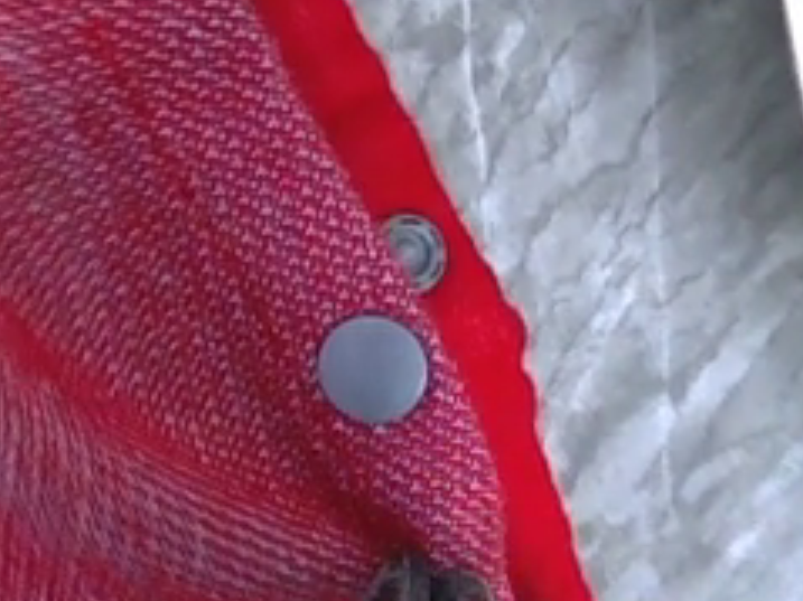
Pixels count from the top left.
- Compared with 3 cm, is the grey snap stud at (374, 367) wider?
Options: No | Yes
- No
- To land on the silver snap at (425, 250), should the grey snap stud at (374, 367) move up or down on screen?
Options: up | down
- up
